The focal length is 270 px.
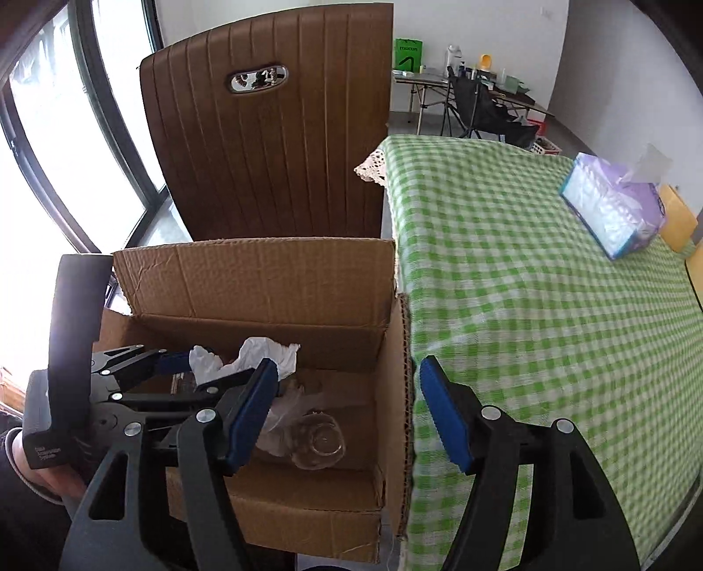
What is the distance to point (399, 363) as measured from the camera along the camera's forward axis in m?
0.152

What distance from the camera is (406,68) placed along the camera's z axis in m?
1.430

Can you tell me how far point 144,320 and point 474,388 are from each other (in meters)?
0.337

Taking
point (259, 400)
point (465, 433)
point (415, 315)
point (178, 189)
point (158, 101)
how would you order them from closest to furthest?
point (465, 433)
point (259, 400)
point (415, 315)
point (158, 101)
point (178, 189)

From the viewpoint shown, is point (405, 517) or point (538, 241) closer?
point (405, 517)

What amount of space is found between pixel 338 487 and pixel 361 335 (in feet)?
0.521

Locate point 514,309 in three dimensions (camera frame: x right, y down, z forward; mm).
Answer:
(102, 11, 146)

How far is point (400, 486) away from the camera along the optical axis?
0.114 metres

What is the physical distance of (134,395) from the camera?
0.361 feet

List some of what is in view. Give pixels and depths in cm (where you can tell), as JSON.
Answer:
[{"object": "green checked tablecloth", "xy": [527, 286], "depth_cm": 15.4}, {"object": "window", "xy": [53, 154]}, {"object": "purple tissue pack", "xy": [615, 211]}, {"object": "clear plastic cup", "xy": [319, 444]}, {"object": "clear glove", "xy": [286, 409]}]

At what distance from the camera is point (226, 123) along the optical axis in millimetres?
320

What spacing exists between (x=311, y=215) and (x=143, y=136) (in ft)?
5.577

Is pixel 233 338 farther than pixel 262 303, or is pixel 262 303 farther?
pixel 233 338

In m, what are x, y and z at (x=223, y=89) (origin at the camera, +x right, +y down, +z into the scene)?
(-0.185, -0.296, 0.282)

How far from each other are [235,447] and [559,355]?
177mm

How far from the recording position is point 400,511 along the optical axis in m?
0.101

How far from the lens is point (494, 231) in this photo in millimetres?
181

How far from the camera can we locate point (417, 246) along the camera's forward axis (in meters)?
0.172
